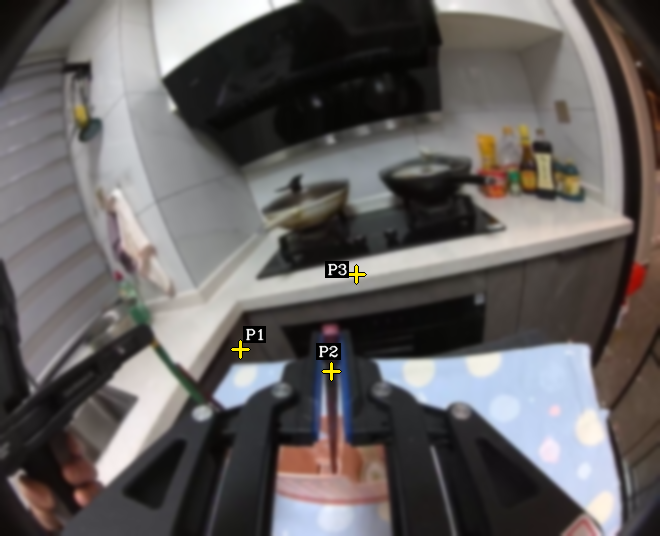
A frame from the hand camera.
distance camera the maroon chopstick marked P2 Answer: It's 0.116 metres away.
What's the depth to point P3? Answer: Close to 0.615 metres.
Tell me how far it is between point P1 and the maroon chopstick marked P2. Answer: That's roughly 0.627 metres.
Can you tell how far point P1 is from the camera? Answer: I'd estimate 0.666 metres.
